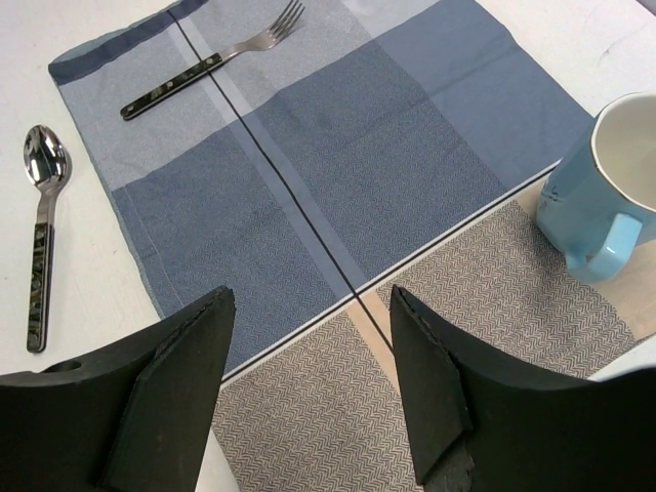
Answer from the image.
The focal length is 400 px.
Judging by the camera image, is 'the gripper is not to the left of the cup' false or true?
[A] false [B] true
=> [A]
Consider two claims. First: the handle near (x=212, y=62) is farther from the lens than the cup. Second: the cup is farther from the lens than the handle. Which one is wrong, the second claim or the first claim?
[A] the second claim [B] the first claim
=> [A]
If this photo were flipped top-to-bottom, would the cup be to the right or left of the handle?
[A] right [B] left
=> [A]
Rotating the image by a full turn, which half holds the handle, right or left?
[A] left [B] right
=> [A]
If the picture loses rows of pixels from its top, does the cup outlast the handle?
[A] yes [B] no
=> [A]
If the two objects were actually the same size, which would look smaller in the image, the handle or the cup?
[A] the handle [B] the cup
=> [A]
